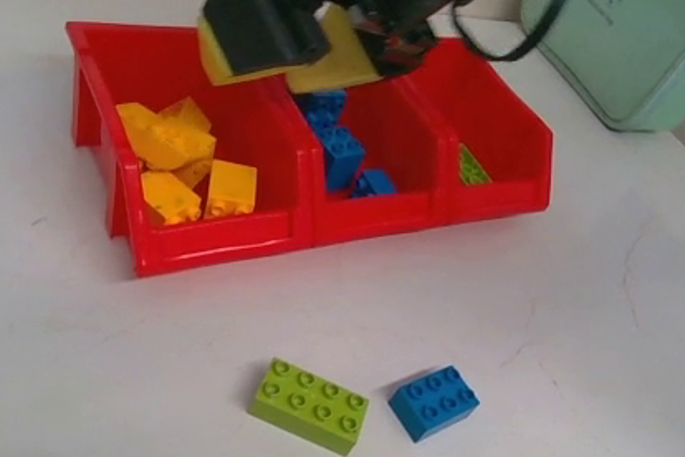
Input: Grasp planning: width of the blue brick? In cm, please.
Output: 3.5 cm.
Input: Checking: how far is the blue brick from my camera right now? In cm, please.
Output: 40.6 cm.
Input: What's the depth of the desk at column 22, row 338 in this frame? In cm, please.
Output: 36.2 cm.
Input: Measure the blue brick at column 434, row 401 to the desk, straight line. In cm, please.
Output: 24.4 cm.
Input: What's the overall length of the blue brick? In cm, please.
Output: 5.1 cm.
